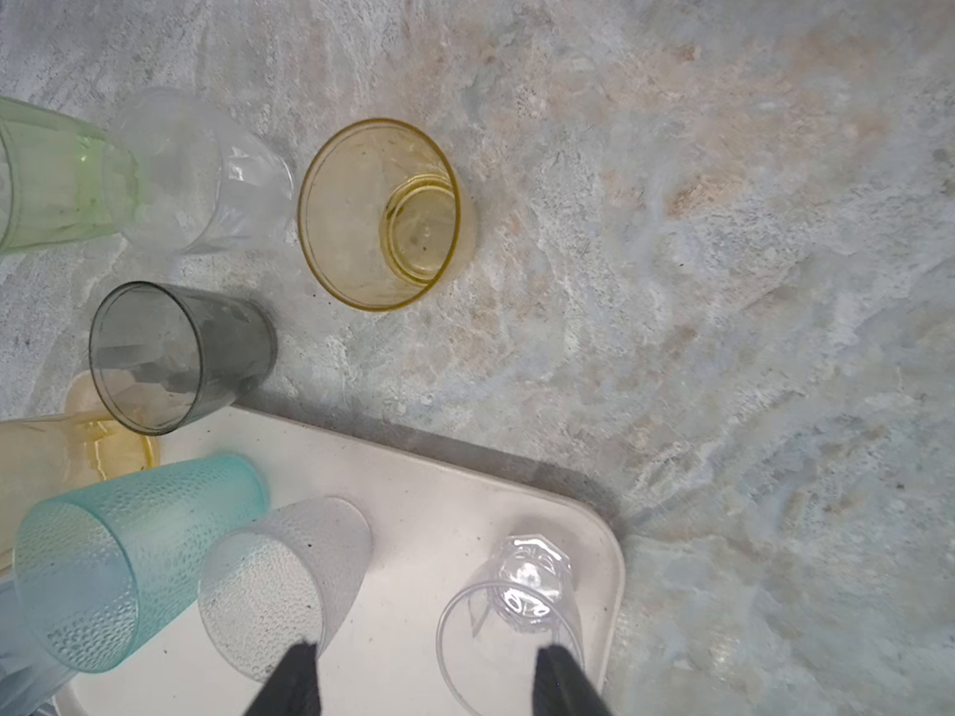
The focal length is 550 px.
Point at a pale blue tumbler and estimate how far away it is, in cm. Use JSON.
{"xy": [114, 543], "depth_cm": 25.0}
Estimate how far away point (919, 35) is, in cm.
23.4
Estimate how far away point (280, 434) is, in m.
0.355
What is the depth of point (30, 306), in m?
0.418
